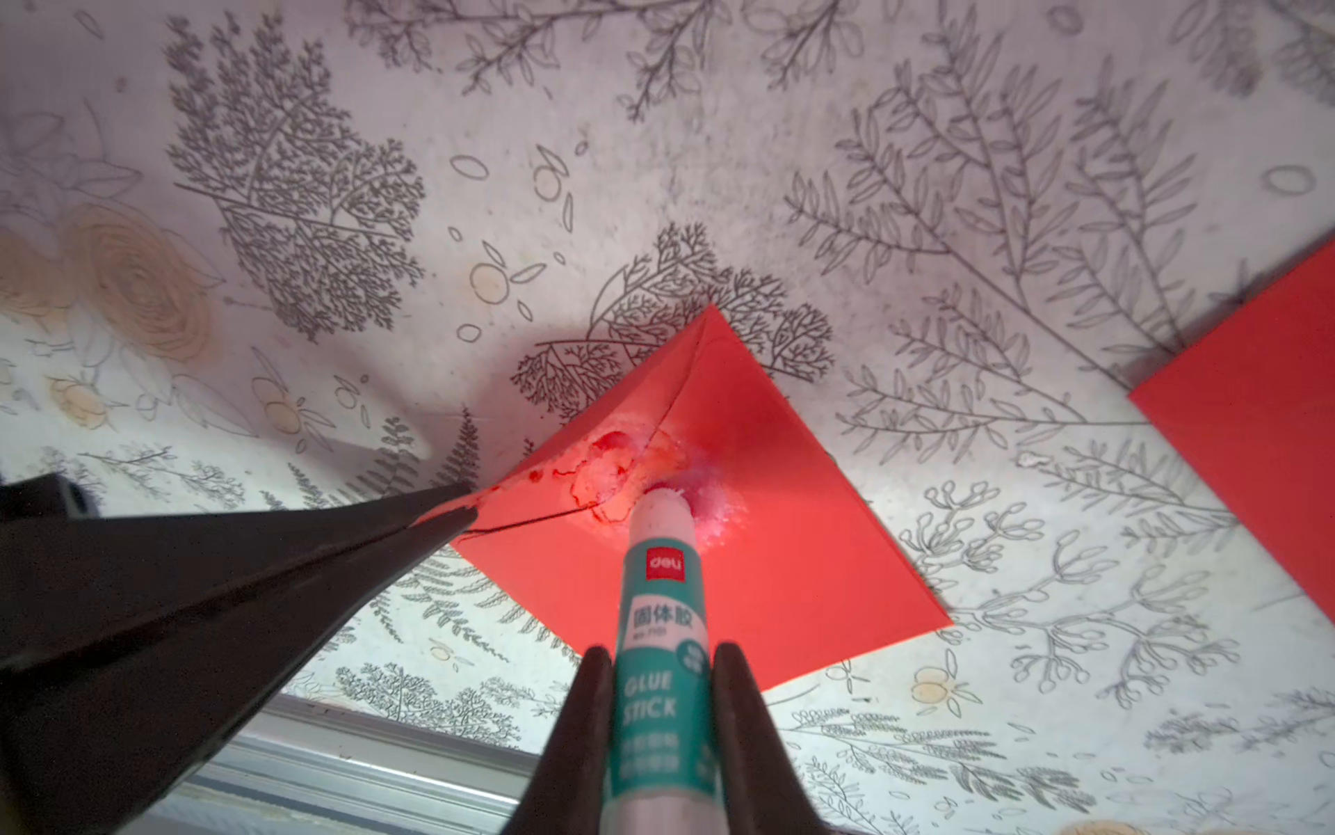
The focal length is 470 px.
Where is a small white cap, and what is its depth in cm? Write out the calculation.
Pixel: (660, 517)
Edge pixels: (631, 516), (692, 518)
Size in pixels = √((692 - 631)² + (518 - 516)²) = 61 px
Actual size ≈ 1.5 cm
Distance = focal length · actual size / size in pixels = 470 · 1.5 / 61 = 11.6 cm
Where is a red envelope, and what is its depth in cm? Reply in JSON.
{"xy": [813, 586], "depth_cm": 13.6}
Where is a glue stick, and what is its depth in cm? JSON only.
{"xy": [660, 787], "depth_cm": 6.3}
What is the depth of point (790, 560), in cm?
13.2
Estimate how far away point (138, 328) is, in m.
0.117
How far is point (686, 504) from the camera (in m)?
0.122
